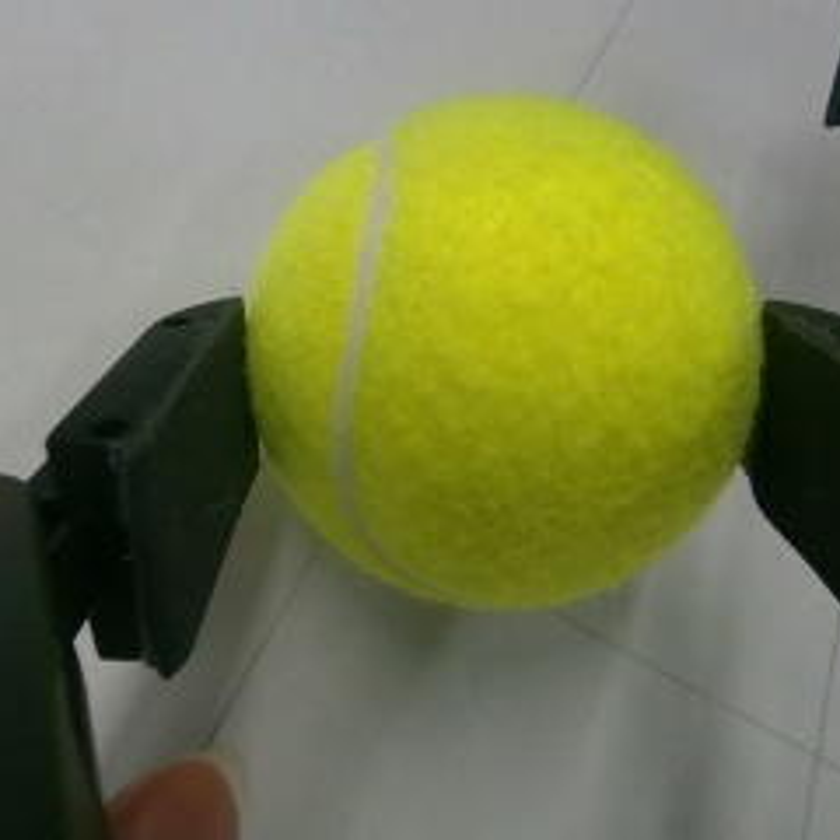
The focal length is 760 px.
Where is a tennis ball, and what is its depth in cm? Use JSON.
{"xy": [505, 309], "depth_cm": 8.0}
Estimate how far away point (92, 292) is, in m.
0.13
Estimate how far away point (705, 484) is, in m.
0.09
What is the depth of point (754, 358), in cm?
9.6
